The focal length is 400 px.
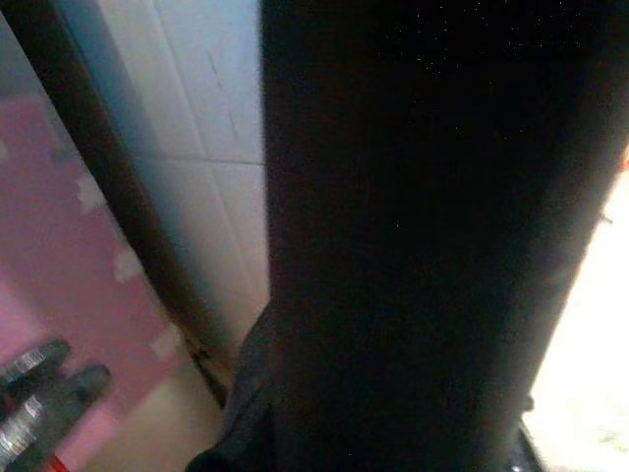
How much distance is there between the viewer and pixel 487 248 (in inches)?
2.62

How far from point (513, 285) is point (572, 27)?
4.2cm

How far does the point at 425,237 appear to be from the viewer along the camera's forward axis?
67 mm

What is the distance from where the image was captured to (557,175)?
2.50 inches

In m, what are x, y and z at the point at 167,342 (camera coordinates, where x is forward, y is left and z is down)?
(0.556, 0.207, 0.158)

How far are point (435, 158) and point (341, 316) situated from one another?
0.03 m

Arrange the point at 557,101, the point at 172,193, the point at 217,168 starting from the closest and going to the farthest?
the point at 557,101 < the point at 217,168 < the point at 172,193

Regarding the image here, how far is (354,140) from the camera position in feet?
0.22

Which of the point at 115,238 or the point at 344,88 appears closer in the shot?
the point at 344,88

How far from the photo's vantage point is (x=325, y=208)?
6.8cm

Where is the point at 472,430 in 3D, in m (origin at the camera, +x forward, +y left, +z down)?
(0.070, -0.028, 0.035)

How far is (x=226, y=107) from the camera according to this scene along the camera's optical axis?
0.40 m

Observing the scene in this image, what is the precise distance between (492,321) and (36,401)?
224 millimetres

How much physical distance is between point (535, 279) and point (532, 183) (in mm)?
16

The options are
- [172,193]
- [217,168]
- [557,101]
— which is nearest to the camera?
[557,101]

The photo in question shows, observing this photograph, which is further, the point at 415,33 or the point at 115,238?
the point at 115,238

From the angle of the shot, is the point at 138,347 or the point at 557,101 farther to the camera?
the point at 138,347

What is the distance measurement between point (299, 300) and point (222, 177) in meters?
0.42

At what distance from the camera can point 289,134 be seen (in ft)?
0.22

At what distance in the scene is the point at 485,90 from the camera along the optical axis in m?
0.06

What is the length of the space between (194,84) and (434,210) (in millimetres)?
398

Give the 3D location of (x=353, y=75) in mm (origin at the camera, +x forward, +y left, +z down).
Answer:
(66, -6, -25)

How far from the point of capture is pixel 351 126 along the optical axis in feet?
0.22
